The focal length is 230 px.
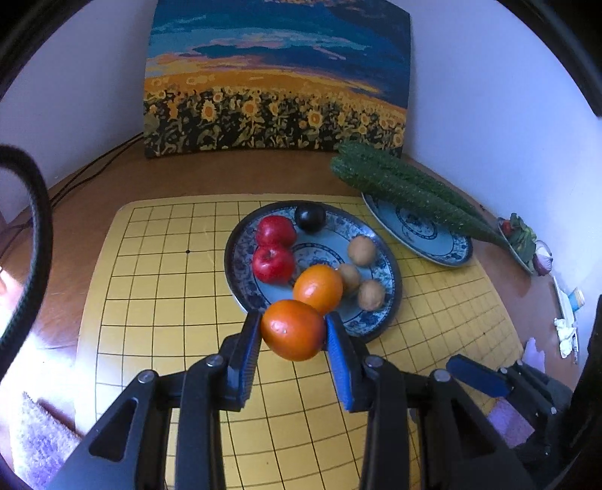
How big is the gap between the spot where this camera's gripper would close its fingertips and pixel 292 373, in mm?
41

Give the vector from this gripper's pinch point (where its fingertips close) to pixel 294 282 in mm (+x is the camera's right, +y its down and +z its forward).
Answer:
(2, -15, 45)

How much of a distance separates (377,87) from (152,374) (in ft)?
1.630

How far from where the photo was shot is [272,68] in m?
0.265

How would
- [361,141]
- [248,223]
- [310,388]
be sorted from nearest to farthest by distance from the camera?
[310,388] < [248,223] < [361,141]

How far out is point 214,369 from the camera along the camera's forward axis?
72mm

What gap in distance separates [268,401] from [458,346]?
0.178 metres

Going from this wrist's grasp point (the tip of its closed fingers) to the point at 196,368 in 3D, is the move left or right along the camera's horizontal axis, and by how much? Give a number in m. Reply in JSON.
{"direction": "left", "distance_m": 0.034}

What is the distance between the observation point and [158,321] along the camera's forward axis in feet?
0.455

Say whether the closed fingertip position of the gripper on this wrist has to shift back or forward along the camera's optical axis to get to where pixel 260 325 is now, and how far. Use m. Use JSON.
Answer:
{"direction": "back", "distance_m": 0.021}

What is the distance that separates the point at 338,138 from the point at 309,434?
415mm

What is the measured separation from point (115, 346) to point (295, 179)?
0.889 feet

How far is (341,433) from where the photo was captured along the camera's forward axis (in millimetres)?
112

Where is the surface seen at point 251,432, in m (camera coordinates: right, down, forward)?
(-0.024, 0.103, 0.105)

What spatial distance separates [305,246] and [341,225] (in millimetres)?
49

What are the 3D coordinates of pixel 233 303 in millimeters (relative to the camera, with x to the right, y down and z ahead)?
(-42, 34, 160)

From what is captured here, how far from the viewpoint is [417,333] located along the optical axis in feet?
0.552

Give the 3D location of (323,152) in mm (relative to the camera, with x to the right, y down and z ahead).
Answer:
(56, -182, 370)

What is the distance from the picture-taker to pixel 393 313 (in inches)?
6.30

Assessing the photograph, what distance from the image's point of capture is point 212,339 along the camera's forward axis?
0.140 m

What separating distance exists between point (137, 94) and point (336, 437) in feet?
1.652

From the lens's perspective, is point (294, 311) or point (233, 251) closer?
point (294, 311)

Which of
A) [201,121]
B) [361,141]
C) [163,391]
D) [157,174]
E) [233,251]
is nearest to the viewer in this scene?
[163,391]

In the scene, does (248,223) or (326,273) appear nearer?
(326,273)

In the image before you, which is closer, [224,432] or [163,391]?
[163,391]

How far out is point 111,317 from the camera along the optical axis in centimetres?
12.9

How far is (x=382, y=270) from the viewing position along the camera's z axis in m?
0.196
